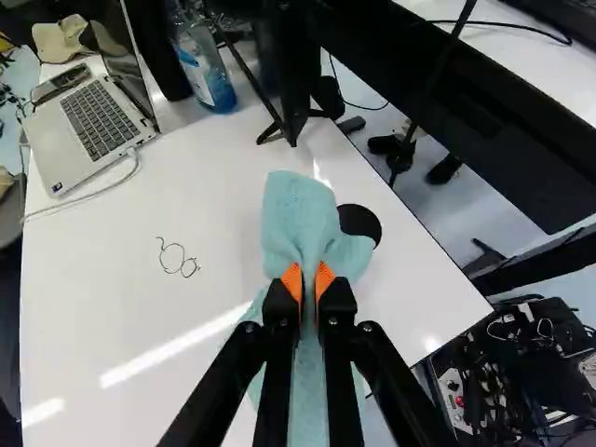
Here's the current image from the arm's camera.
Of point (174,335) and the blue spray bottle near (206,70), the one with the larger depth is the blue spray bottle near (206,70).
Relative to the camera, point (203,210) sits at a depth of 37cm.
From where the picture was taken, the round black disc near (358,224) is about 34cm away.
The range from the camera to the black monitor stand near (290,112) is 31cm.
